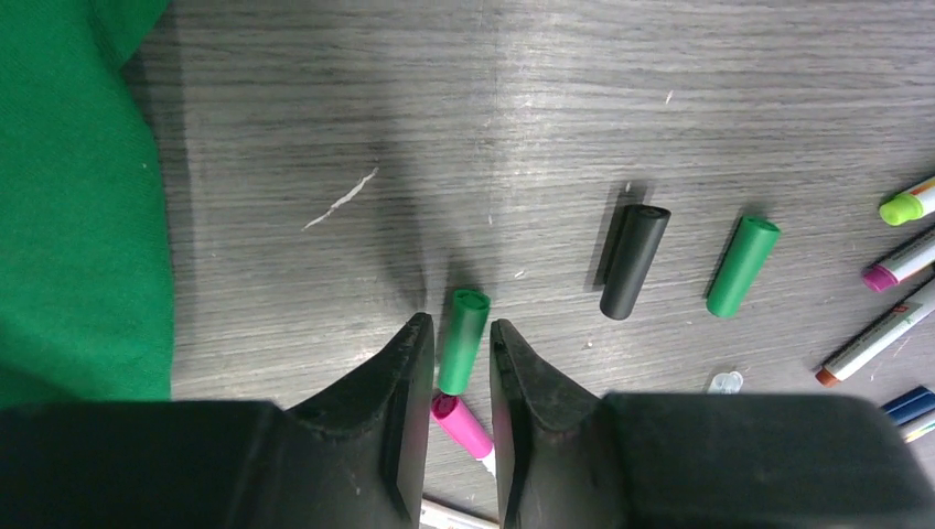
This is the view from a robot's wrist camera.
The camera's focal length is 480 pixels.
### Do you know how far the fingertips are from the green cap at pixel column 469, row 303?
0.8 centimetres

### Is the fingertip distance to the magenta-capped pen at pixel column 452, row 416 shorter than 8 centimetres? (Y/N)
Y

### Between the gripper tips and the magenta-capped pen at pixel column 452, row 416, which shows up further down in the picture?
the magenta-capped pen at pixel column 452, row 416

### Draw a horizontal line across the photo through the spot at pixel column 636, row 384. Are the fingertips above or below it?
above

